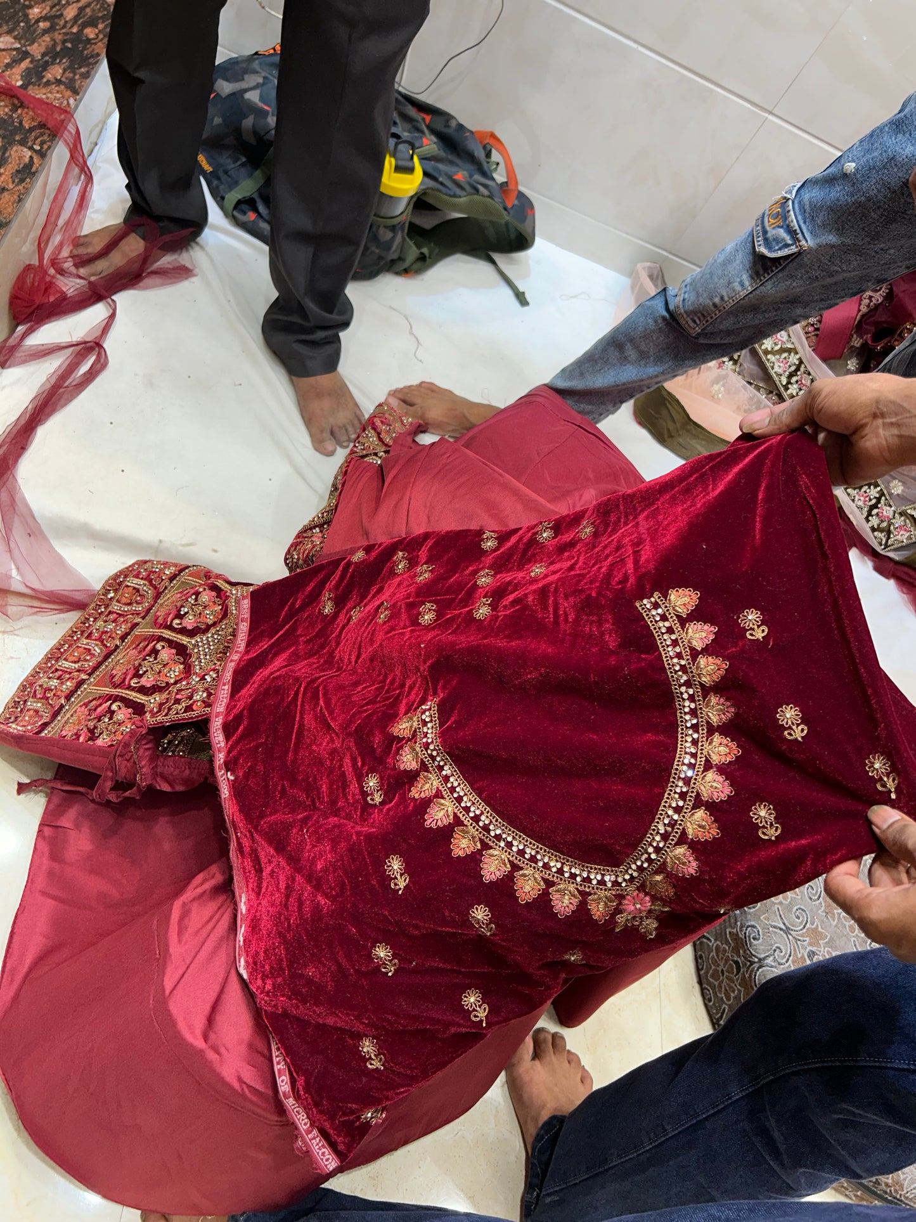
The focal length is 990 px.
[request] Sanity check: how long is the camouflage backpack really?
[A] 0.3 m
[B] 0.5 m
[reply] B
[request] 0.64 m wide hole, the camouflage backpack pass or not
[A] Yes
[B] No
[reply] A
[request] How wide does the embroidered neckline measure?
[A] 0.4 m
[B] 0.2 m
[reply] B
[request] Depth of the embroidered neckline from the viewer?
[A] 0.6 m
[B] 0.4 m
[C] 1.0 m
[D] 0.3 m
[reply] A
